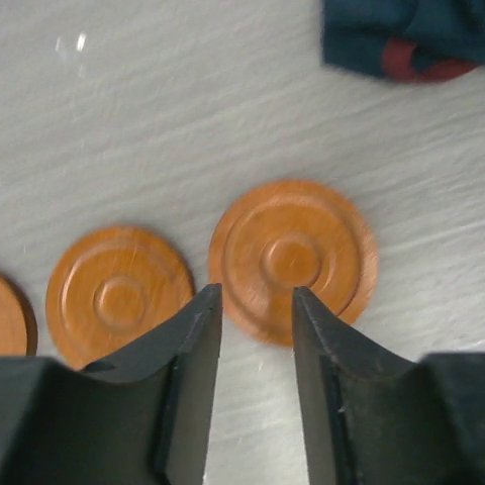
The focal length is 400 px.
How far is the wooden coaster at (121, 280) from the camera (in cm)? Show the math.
Real span: about 10.7 cm
Edges: (48, 325), (173, 249)
Span in pixels = sqrt((173 - 48)^2 + (325 - 249)^2) = 146 px
Distance from the camera = focal length * real span / span in pixels = 400 * 10.7 / 146 = 29.3 cm
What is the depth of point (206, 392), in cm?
10.1
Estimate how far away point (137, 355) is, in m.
0.082
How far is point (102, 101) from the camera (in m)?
0.297
